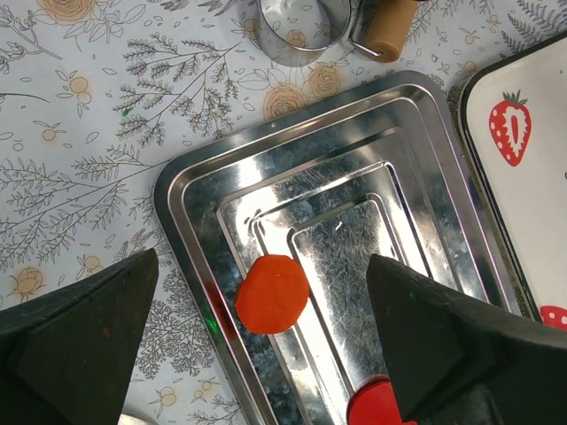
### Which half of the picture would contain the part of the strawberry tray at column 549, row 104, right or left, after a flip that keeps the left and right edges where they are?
Right.

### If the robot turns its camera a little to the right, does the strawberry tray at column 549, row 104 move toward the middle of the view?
Yes.

